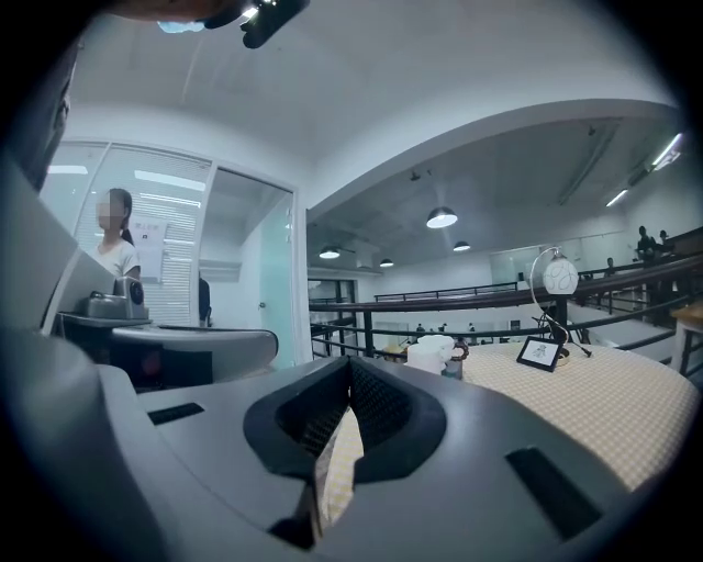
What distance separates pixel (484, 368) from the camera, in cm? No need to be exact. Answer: 45cm
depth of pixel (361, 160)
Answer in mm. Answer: 1380mm
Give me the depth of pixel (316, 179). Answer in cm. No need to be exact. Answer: 184cm
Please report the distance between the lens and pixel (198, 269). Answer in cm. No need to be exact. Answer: 102cm
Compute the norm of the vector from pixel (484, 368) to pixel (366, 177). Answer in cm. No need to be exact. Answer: 160cm
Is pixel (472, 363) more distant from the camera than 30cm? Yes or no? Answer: Yes
